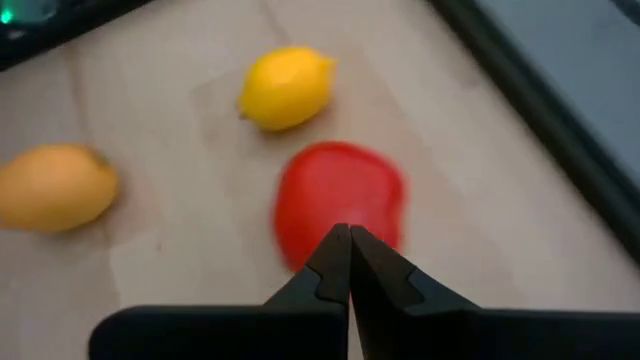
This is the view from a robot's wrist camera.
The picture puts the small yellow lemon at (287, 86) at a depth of 202 millimeters.
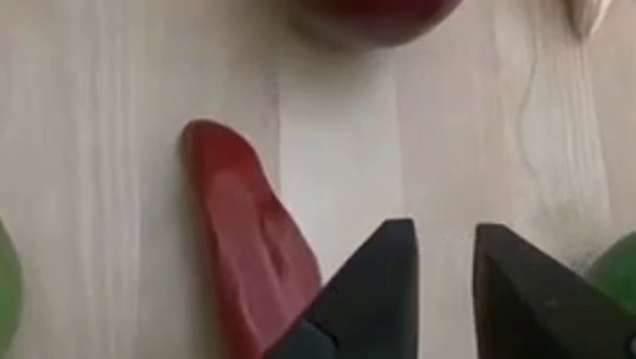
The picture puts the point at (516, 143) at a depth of 304 millimeters.
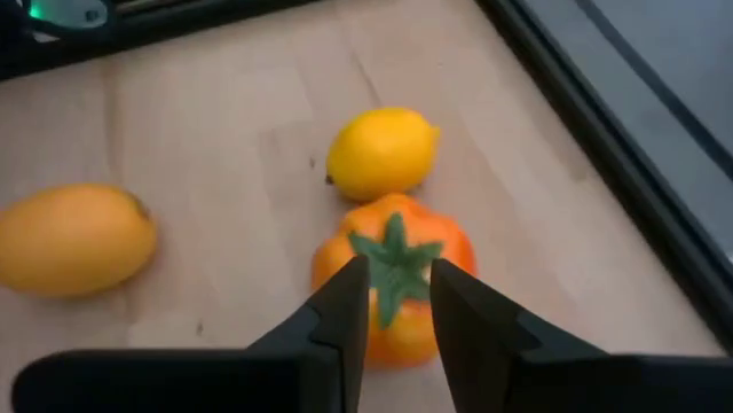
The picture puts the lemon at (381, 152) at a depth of 196 millimeters.
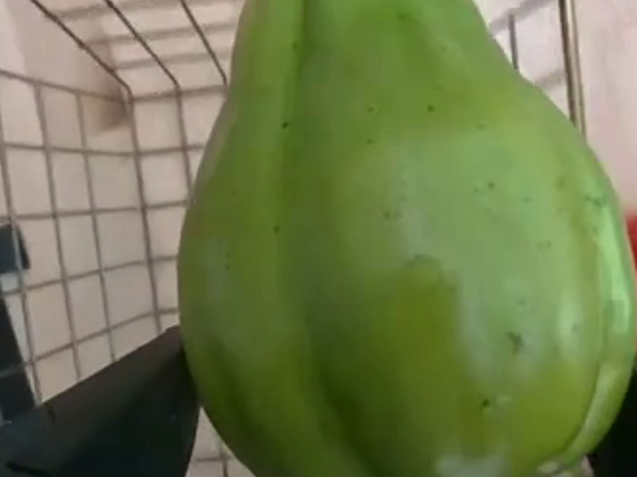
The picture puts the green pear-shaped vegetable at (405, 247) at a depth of 78 millimeters.
